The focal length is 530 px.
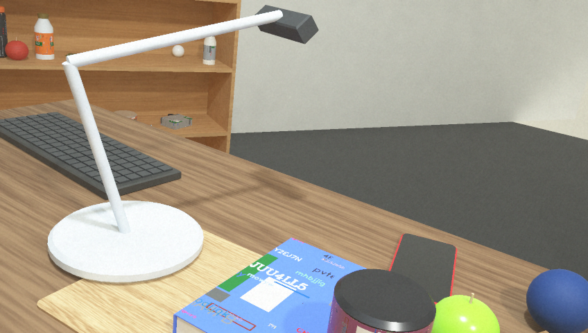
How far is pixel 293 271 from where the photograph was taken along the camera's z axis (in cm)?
55.3

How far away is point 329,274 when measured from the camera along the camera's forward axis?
556 millimetres

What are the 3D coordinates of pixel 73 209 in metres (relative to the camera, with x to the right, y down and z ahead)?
(-0.284, 0.055, 0.687)

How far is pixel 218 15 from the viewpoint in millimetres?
1929

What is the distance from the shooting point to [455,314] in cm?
47.0

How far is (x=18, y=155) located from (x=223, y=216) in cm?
36.0

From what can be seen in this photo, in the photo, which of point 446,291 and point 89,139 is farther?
point 446,291

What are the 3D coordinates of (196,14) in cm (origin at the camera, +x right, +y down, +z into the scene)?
(-35.7, -55.5, 195.5)

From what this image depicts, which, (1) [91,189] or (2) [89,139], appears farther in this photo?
(1) [91,189]

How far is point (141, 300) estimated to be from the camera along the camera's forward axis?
20.57 inches

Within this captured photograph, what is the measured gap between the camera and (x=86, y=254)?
1.821 feet

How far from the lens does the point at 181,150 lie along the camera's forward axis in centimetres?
93.4

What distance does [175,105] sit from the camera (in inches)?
80.47

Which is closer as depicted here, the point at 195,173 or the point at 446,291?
the point at 446,291

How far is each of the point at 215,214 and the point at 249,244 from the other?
87 mm

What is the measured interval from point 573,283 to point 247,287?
323mm

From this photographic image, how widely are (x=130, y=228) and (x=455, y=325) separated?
1.190 ft
